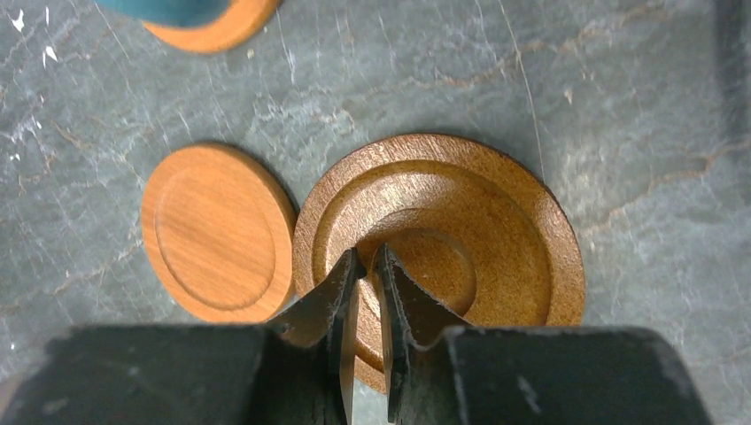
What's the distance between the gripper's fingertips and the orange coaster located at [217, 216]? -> 76 millimetres
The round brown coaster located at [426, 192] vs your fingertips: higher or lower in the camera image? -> higher
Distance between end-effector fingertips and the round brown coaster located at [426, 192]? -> 34 millimetres
